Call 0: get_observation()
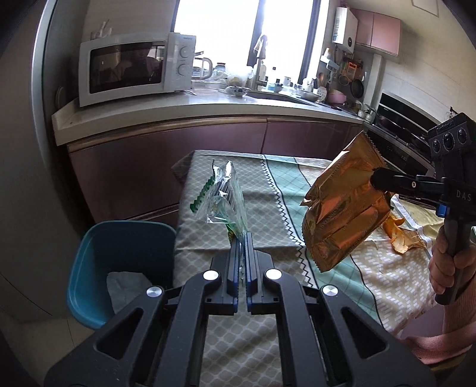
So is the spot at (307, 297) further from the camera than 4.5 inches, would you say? no
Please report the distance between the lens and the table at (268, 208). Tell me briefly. Around 11.6 inches.
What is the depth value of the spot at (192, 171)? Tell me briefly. Depth: 13.5 inches.
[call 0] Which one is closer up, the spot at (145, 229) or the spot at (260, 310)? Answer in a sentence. The spot at (260, 310) is the nearer one.
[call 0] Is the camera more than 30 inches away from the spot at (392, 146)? yes
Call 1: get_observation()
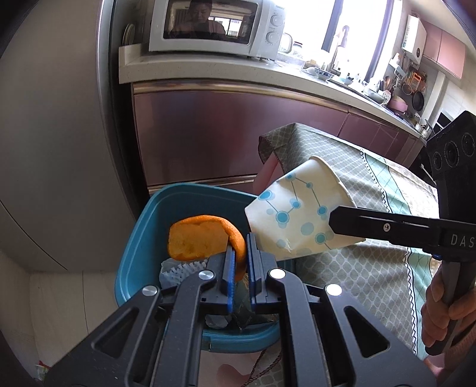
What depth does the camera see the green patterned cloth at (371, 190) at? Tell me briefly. Around 9.5 inches.
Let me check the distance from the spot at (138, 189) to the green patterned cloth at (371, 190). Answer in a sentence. The distance is about 23.4 inches.
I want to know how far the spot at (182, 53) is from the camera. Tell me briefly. Roughly 16.0 inches.
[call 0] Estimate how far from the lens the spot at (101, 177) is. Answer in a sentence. Its depth is about 16.6 inches.
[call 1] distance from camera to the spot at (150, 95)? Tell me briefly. 13.0 inches or so.
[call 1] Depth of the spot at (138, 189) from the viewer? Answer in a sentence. Its depth is about 20.1 inches.
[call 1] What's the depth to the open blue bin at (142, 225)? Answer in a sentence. Its depth is about 7.8 inches.
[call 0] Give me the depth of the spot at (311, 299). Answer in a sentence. It's roughly 2.6 inches from the lens.
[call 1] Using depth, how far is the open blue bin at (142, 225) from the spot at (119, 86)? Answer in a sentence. They're about 12.8 inches apart.
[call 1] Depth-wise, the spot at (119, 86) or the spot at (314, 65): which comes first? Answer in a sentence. The spot at (119, 86) is closer to the camera.
